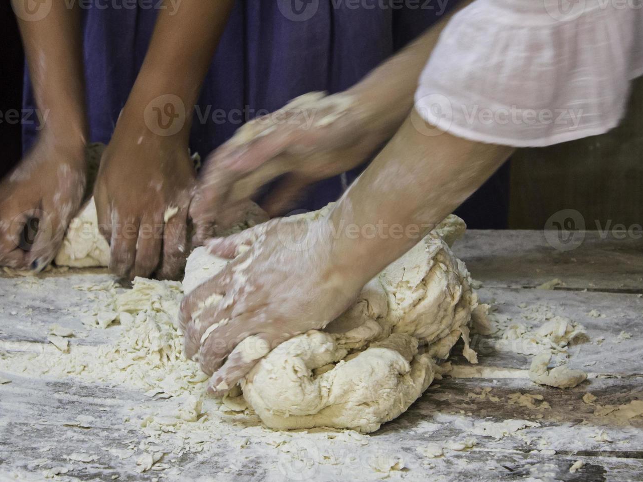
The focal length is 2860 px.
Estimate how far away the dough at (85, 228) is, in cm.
298.8
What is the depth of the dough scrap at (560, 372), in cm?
275.9
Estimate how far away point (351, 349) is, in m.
2.746
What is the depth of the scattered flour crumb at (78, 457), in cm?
267.2
